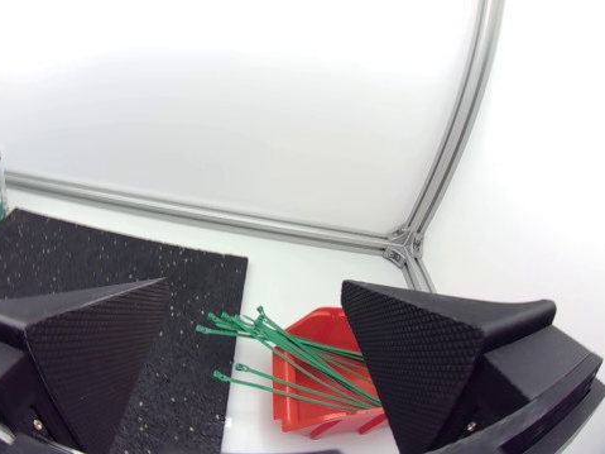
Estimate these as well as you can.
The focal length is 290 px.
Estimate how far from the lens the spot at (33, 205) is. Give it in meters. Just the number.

0.475

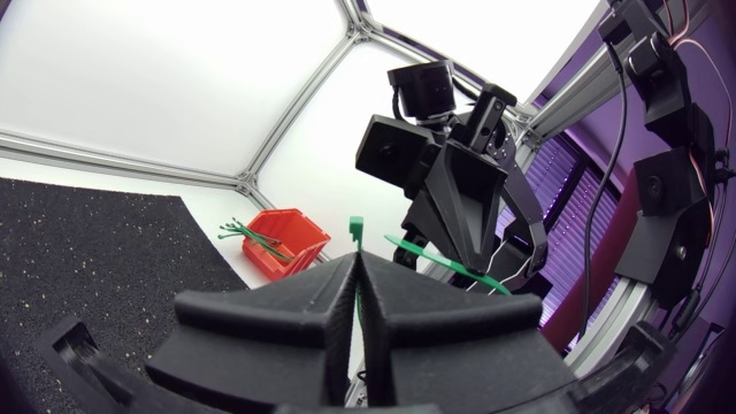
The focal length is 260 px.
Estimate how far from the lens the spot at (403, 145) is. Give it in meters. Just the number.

0.193

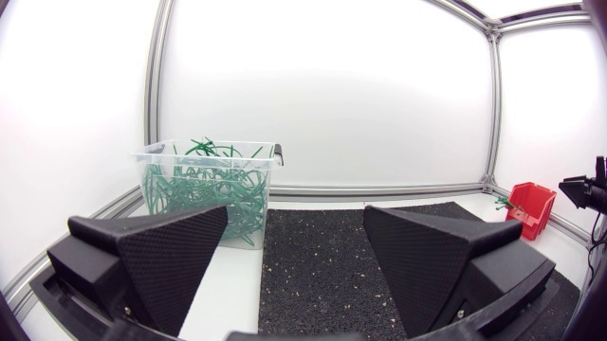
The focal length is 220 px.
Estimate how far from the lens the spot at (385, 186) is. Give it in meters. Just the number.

0.664

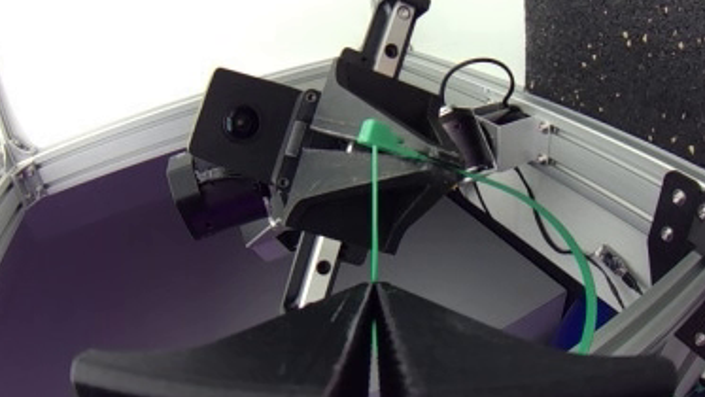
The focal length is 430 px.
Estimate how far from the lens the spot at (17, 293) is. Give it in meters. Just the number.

1.998

